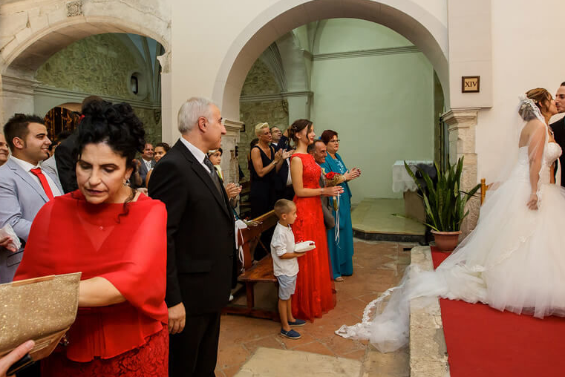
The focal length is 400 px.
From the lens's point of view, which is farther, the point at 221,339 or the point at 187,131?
the point at 221,339

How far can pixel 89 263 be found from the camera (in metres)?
1.31

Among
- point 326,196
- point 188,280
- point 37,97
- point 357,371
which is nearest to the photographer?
point 188,280

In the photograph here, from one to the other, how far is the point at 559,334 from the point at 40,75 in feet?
31.7

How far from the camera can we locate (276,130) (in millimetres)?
5901

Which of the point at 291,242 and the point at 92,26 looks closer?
the point at 291,242

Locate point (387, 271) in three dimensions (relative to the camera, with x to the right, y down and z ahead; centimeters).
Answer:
(134, 106, 526)

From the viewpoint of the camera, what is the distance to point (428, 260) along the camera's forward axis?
187 inches

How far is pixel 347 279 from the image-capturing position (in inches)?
196

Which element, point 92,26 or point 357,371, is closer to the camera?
point 357,371

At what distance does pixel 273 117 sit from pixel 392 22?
677 centimetres

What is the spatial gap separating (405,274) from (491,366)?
2438 mm

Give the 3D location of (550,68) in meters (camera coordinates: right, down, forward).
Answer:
(3.08, -1.39, 4.83)

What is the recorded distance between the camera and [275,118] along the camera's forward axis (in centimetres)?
1217

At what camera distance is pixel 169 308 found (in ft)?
5.68

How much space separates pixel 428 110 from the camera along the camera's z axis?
417 inches

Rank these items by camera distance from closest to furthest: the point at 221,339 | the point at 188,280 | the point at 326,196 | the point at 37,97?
the point at 188,280 < the point at 221,339 < the point at 326,196 < the point at 37,97

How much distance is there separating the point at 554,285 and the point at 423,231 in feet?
12.4

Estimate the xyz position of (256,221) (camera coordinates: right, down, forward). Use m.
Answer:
(-0.27, 0.34, 4.12)

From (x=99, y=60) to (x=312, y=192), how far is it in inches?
354

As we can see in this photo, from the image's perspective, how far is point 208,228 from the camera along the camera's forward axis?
2014mm

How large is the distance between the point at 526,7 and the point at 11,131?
5.45 meters

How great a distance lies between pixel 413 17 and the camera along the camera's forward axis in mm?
5119
